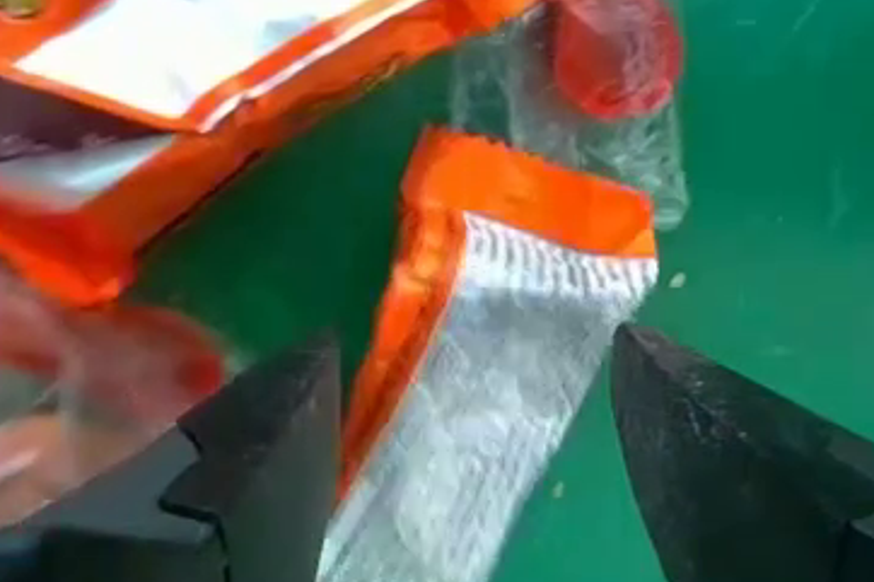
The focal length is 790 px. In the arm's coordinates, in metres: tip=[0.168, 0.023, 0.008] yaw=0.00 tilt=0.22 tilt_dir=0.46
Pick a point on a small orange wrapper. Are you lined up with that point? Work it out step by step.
Small orange wrapper: at (486, 373)
Where the gripper would land: (491, 359)
Offset right in the image ≈ -0.001 m
Offset up in the image ≈ -0.002 m
Image right, in the arm's axes = (cos(yaw), sin(yaw)) = (cos(0.00), sin(0.00)) = (1.000, 0.000)
Image up, in the arm's axes = (-sin(yaw), cos(yaw)) = (0.000, 1.000)
Move = offset right × image right + offset up × image up = -0.001 × (1.000, 0.000) + (-0.002) × (0.000, 1.000) = (-0.001, -0.002) m
Goal = tip + move = (0.168, 0.023) + (-0.001, -0.002) = (0.167, 0.021) m
Distance to move = √((-0.001)² + (-0.002)²) = 0.002 m
Lined up (within 0.02 m)? 0.002 < 0.02, so yes
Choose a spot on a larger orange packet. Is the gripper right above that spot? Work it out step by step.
Larger orange packet: at (126, 10)
Where the gripper would land: (491, 359)
Offset right in the image ≈ -0.045 m
Offset up in the image ≈ 0.048 m
Image right, in the arm's axes = (cos(yaw), sin(yaw)) = (cos(0.00), sin(0.00)) = (1.000, 0.000)
Image up, in the arm's axes = (-sin(yaw), cos(yaw)) = (0.000, 1.000)
Move = offset right × image right + offset up × image up = -0.045 × (1.000, 0.000) + 0.048 × (0.000, 1.000) = (-0.045, 0.048) m
Goal = tip + move = (0.168, 0.023) + (-0.045, 0.048) = (0.123, 0.071) m
Distance to move = √((-0.045)² + 0.048²) = 0.066 m
Lined up (within 0.02 m)? 0.066 ≥ 0.02, so no
